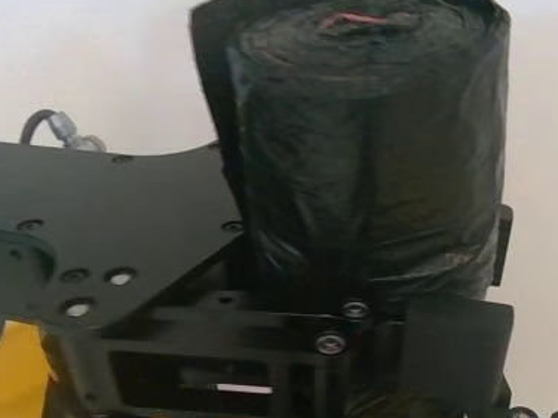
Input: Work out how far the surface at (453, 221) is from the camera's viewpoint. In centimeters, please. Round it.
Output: 10 centimeters
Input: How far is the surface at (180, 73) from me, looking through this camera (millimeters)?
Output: 344 millimeters
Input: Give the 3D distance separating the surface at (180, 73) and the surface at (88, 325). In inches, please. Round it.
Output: 10 inches
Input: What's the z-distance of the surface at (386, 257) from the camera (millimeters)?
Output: 99 millimeters
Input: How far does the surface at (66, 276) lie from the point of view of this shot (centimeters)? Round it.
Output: 11 centimeters
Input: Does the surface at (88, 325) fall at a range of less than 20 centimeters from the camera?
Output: Yes
